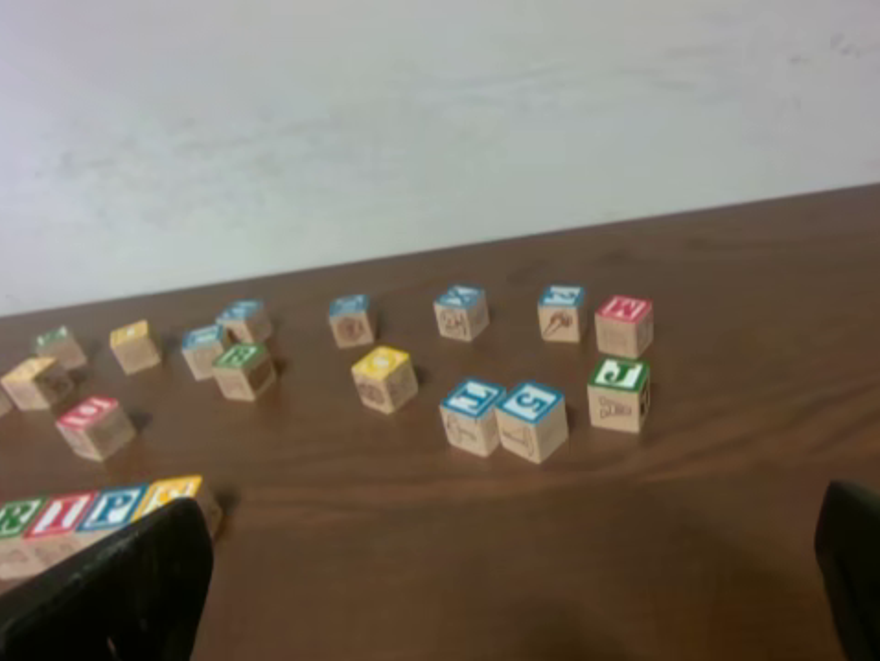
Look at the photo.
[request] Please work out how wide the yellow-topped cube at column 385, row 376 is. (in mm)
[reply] 39mm wide.
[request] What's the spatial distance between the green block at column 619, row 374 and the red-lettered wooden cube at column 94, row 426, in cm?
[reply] ~34.3cm
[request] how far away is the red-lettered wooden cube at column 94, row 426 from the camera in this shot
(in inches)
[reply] That's 15.5in.
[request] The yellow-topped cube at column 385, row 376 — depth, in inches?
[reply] Maybe 15.1in.
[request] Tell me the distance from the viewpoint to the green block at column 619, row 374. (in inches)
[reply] Roughly 13.6in from the viewpoint.
